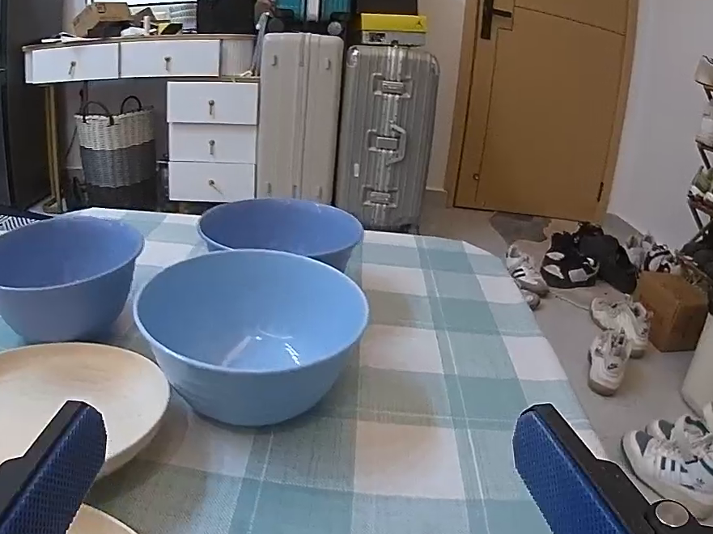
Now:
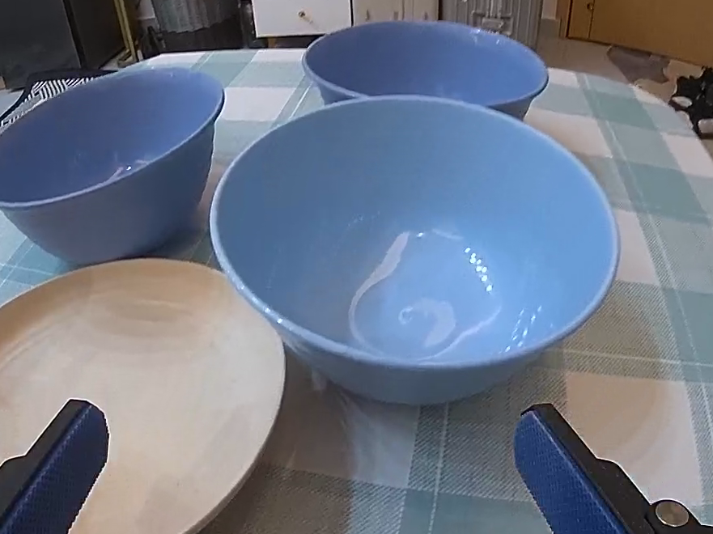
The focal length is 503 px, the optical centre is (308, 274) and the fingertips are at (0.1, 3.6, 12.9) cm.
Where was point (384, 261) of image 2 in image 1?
[237, 348]
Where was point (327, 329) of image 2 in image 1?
[213, 365]
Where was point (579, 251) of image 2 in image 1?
[348, 343]
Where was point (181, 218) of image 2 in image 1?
[107, 323]
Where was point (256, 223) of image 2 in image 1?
[165, 316]
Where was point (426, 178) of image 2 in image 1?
[266, 301]
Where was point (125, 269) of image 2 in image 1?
[69, 347]
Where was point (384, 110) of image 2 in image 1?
[242, 256]
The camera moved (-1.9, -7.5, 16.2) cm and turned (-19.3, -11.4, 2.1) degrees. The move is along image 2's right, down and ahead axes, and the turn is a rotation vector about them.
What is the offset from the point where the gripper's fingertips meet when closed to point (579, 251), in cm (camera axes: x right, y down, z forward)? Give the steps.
In image 1: (348, 343)
Lens distortion: too large to triangulate
Estimated depth ≈ 21.5 cm
Right of the camera ≈ 13.0 cm
Down from the camera ≈ -1.1 cm
Offset = (right, down, depth) − fingertips = (13.0, -1.1, 21.5) − (0.1, 3.6, 12.9) = (12.9, -4.7, 8.6) cm
Between the fingers? no
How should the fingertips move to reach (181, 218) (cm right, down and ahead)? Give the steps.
In image 1: (107, 323)
Lens distortion: too large to triangulate
Estimated depth ≈ 31.6 cm
Right of the camera ≈ -8.2 cm
Down from the camera ≈ -3.6 cm
Offset = (right, down, depth) − fingertips = (-8.2, -3.6, 31.6) − (0.1, 3.6, 12.9) = (-8.3, -7.2, 18.7) cm
Between the fingers? no
